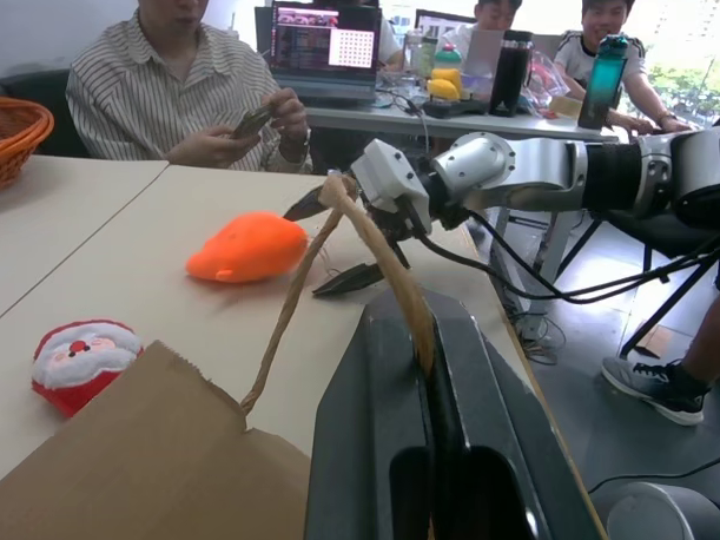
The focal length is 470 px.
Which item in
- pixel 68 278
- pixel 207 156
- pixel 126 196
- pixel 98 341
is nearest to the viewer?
pixel 98 341

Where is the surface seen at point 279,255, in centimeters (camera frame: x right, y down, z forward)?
(-7.4, -1.4, 43.6)

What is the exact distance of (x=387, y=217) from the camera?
0.398m

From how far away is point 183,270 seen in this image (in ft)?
1.549

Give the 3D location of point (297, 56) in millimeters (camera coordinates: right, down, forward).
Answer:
(-163, -565, 1216)

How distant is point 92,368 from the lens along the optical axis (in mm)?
309

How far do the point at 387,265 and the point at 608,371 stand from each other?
5.220ft

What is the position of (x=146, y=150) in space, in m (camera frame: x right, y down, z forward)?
(-0.417, -0.235, 0.903)

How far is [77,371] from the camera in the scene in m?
0.305

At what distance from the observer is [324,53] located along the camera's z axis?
1208mm

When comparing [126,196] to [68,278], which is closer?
[68,278]

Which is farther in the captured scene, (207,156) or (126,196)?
(207,156)

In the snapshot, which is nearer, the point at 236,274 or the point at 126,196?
the point at 236,274

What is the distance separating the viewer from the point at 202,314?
410 mm

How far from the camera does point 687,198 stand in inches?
14.10

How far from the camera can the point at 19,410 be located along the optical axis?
12.07 inches

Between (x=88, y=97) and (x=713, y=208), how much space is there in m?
0.967

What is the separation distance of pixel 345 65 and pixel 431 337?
127.0 cm

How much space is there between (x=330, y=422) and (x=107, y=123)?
0.994 metres

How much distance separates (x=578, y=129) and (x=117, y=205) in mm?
988

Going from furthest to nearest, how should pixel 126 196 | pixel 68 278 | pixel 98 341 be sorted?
1. pixel 126 196
2. pixel 68 278
3. pixel 98 341

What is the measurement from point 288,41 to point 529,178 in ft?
3.339

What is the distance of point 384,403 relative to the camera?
0.062 m
